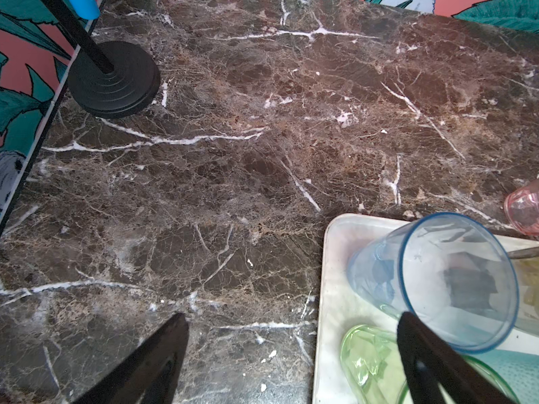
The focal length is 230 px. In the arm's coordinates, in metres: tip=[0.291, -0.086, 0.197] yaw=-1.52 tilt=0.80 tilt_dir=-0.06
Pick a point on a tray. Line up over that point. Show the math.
Tray: at (352, 230)
Going straight down, the gripper lands at: (273, 294)
Offset right in the image ≈ 0.100 m
Offset up in the image ≈ 0.072 m
Image right, in the arm's axes = (cos(yaw), sin(yaw)) = (cos(-1.52), sin(-1.52)) = (0.051, -0.999)
Image up, in the arm's axes = (-sin(yaw), cos(yaw)) = (0.999, 0.051)
Move = offset right × image right + offset up × image up = 0.100 × (0.051, -0.999) + 0.072 × (0.999, 0.051) = (0.077, -0.096) m
Goal = tip + move = (0.291, -0.086) + (0.077, -0.096) = (0.368, -0.182) m
Distance to move = √(0.077² + (-0.096)²) = 0.123 m
Lined up before moving (within 0.02 m)? 0.123 ≥ 0.02, so no
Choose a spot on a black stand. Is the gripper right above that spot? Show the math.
Black stand: at (114, 73)
Going straight down, the gripper lands at: (273, 294)
Offset right in the image ≈ -0.220 m
Offset up in the image ≈ 0.262 m
Image right, in the arm's axes = (cos(yaw), sin(yaw)) = (cos(-1.52), sin(-1.52)) = (0.051, -0.999)
Image up, in the arm's axes = (-sin(yaw), cos(yaw)) = (0.999, 0.051)
Move = offset right × image right + offset up × image up = -0.220 × (0.051, -0.999) + 0.262 × (0.999, 0.051) = (0.251, 0.233) m
Goal = tip + move = (0.291, -0.086) + (0.251, 0.233) = (0.542, 0.147) m
Distance to move = √(0.251² + 0.233²) = 0.342 m
Lined up (within 0.02 m)? 0.342 ≥ 0.02, so no
